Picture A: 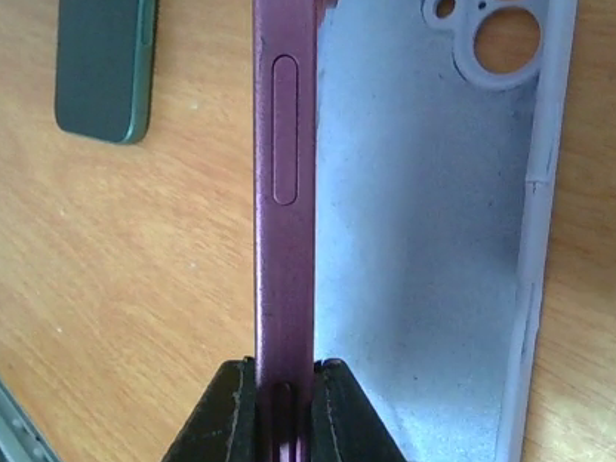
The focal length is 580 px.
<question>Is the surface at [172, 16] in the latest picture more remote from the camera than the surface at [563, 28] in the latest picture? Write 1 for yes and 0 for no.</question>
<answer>1</answer>
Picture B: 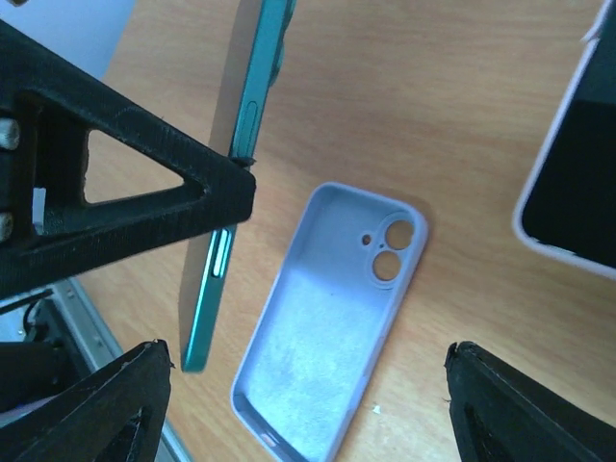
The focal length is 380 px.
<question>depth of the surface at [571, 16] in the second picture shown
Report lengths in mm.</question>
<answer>174</answer>
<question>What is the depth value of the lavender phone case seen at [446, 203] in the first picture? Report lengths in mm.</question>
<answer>151</answer>
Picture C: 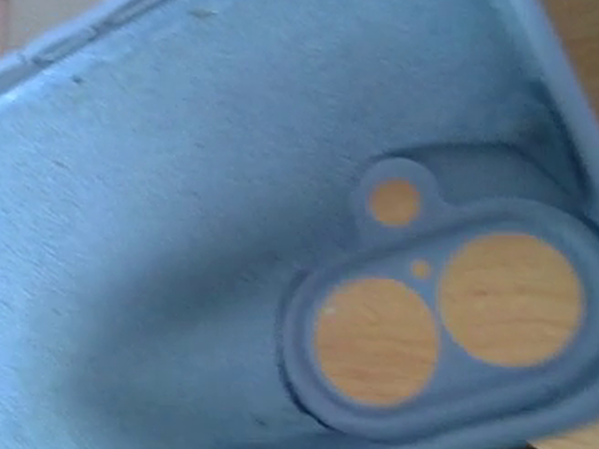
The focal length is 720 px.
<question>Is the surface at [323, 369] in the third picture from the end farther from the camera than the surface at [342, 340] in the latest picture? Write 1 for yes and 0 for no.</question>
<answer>0</answer>
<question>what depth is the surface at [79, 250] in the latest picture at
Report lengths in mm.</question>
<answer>107</answer>
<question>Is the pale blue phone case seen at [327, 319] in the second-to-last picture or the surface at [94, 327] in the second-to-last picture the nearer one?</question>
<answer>pale blue phone case seen at [327, 319] in the second-to-last picture</answer>
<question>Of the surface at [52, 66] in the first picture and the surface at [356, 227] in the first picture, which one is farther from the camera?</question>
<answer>surface at [52, 66] in the first picture</answer>
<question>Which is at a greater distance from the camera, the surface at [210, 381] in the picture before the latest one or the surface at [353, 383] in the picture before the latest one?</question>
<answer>surface at [210, 381] in the picture before the latest one</answer>
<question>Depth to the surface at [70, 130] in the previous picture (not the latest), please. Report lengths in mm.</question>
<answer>158</answer>
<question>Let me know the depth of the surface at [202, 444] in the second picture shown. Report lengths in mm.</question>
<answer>252</answer>
